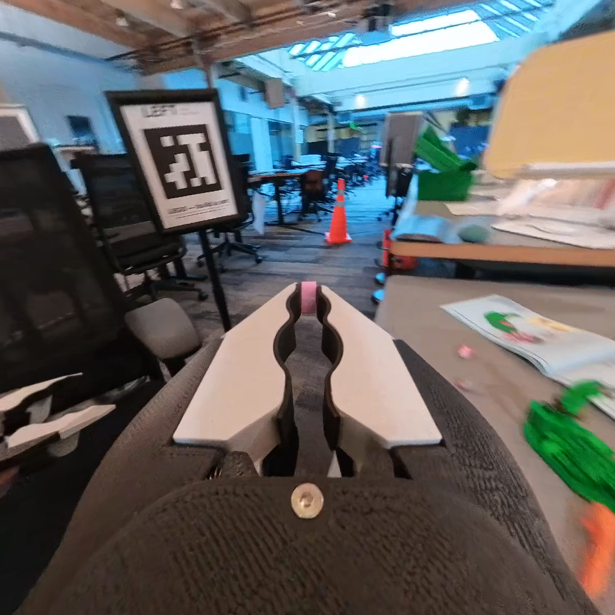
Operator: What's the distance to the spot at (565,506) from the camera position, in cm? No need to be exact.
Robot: 22 cm.
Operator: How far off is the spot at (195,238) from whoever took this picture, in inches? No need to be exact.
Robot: 153 in.
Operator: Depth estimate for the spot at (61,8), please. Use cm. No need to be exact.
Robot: 431 cm.
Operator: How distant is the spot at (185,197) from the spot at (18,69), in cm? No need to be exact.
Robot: 632 cm.
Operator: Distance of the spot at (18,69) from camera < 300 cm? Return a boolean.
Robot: False
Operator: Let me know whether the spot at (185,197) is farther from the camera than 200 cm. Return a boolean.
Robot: False
